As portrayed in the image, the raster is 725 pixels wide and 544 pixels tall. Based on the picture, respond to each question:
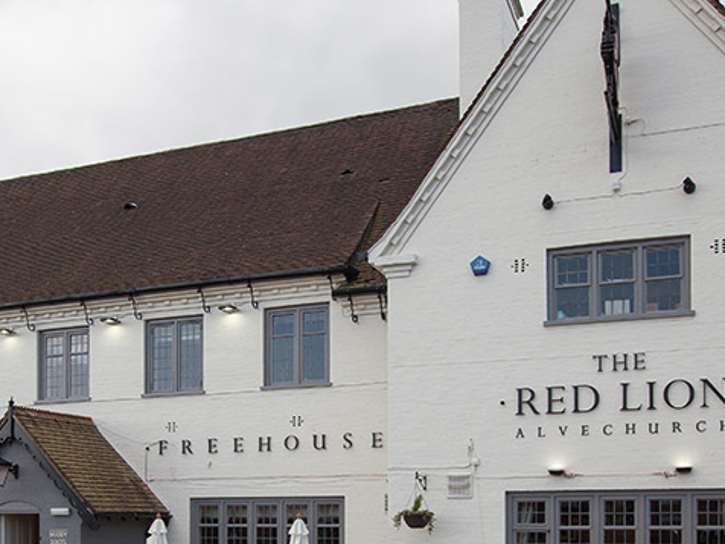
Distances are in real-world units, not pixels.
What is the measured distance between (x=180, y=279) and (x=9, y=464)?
14.7 ft

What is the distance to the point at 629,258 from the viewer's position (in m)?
15.5

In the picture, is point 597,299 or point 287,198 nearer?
point 597,299

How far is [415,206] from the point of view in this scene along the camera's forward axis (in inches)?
649

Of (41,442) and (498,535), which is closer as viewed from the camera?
(498,535)

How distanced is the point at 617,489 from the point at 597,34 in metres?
6.34

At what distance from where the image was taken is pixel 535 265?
51.9 feet

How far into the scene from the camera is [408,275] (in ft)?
54.2

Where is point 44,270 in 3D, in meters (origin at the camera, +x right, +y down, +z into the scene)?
(-6.51, -0.04, 22.18)

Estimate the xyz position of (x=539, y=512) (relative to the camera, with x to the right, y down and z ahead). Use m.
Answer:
(2.46, 3.35, 15.38)

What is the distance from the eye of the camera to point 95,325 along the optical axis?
20.8 m

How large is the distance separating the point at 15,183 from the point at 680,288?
56.2 feet

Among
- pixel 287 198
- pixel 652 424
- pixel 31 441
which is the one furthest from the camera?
pixel 287 198

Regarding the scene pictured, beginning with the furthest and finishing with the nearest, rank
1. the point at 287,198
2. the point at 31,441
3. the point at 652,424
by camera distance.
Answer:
the point at 287,198 → the point at 31,441 → the point at 652,424

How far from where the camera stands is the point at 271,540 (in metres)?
18.9

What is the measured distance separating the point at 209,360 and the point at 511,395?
6295mm

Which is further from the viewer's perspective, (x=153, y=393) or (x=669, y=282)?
(x=153, y=393)

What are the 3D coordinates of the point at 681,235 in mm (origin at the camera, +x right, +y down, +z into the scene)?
(4269, -478, 15183)

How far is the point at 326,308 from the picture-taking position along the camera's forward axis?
18935 millimetres

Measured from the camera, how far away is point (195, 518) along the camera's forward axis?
63.8 feet

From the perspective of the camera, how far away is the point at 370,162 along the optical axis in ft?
71.0

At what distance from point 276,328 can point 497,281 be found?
4884 mm

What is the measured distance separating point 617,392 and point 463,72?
24.1 feet
